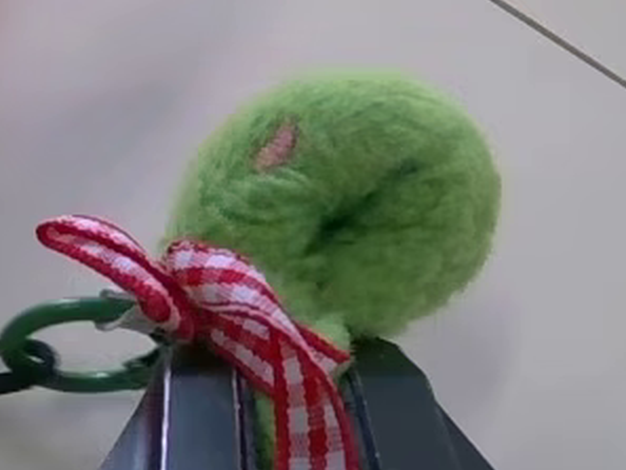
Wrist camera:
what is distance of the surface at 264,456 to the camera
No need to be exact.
7 centimeters
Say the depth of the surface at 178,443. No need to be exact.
7 centimeters
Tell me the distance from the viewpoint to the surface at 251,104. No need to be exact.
10 centimeters
